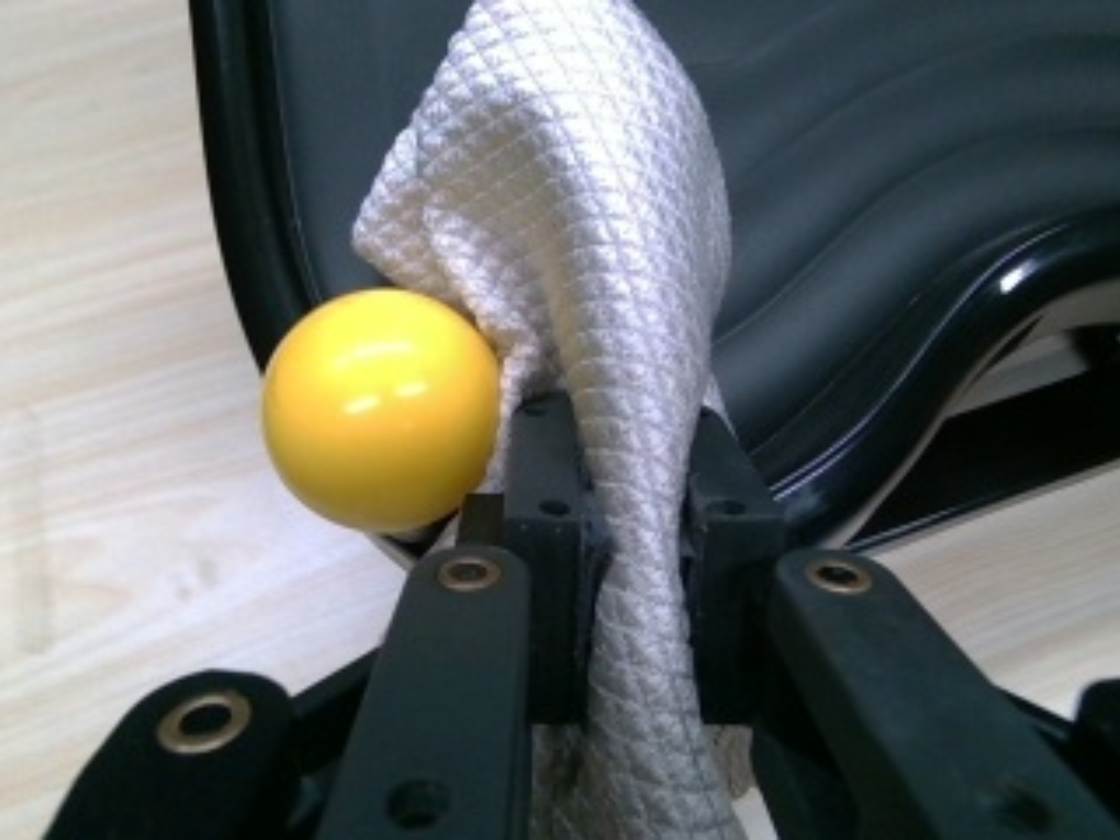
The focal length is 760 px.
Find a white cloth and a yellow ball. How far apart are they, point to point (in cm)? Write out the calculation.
White cloth: at (575, 225), depth ≈ 8.8 cm
Yellow ball: at (383, 407), depth ≈ 10.3 cm
Offset across the image ≈ 3.3 cm
Depth offset = 10.3 − 8.8 = 1.5 cm
Total distance = √(offset across the image² + depth offset²) = √(3.3² + 1.5²) = 3.6 cm
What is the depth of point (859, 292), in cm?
13.2
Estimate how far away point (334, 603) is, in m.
0.22
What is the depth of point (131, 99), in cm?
33.6
